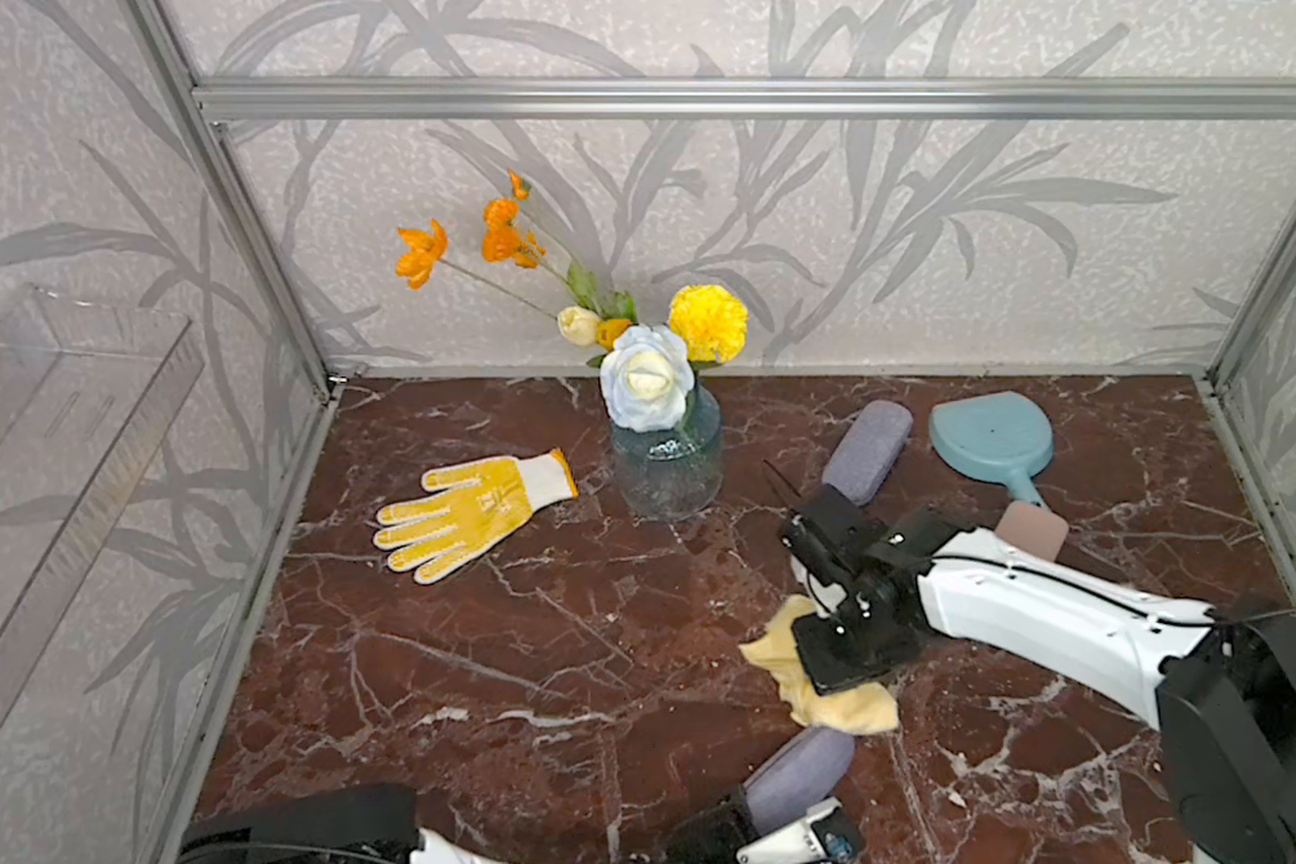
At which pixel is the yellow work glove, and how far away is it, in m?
(466, 507), 1.095 m
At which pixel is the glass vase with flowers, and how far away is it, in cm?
(667, 426), 78.6 cm
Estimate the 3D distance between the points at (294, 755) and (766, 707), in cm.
45.8
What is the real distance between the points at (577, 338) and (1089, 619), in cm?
51.6
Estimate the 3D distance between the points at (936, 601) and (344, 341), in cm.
91.1
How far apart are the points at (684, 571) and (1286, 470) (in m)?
0.752
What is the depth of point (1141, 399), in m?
1.210
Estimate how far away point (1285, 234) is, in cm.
110.0
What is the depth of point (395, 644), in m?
0.993
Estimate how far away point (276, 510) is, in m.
1.162
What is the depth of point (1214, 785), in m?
0.487
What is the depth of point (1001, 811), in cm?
87.8
